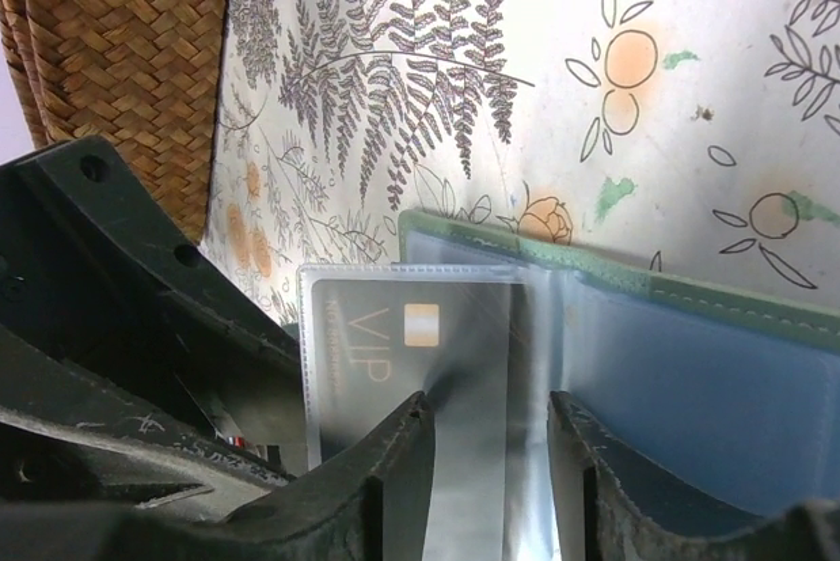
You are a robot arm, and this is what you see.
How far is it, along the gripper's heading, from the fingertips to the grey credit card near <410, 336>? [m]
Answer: 0.010 m.
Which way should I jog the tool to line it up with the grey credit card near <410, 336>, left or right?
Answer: Left.
